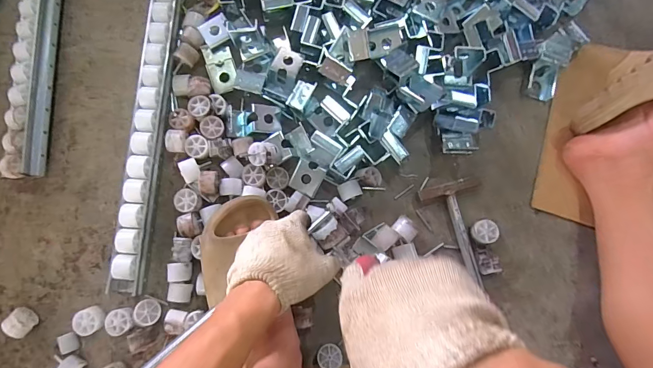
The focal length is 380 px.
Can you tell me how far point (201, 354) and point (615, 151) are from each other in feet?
1.994

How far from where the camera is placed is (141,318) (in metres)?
0.514

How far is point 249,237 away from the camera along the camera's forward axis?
1.422ft

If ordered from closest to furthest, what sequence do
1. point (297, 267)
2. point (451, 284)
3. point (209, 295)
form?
point (451, 284)
point (297, 267)
point (209, 295)

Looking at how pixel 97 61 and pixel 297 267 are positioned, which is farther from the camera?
pixel 97 61

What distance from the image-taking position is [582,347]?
1.891 ft

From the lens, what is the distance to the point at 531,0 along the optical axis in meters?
0.642

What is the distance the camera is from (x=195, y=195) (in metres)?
0.551

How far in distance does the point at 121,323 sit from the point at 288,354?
0.831 ft

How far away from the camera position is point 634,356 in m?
0.497

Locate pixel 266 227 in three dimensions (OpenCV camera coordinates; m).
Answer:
(-0.068, 0.049, 0.430)

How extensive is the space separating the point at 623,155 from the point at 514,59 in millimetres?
207

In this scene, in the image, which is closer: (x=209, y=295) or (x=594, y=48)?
(x=209, y=295)

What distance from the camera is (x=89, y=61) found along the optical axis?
59.4 centimetres

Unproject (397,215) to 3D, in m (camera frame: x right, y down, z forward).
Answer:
(0.107, 0.048, 0.589)

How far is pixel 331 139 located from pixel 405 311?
0.380 meters

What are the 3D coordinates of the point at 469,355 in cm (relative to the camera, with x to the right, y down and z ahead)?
(7.0, 8.4, 19.1)

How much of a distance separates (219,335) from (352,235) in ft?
0.937

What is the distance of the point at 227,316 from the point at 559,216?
1.747ft

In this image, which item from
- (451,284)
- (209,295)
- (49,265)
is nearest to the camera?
(451,284)

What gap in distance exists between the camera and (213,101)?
577 millimetres

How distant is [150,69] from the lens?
22.11 inches

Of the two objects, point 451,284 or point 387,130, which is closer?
point 451,284
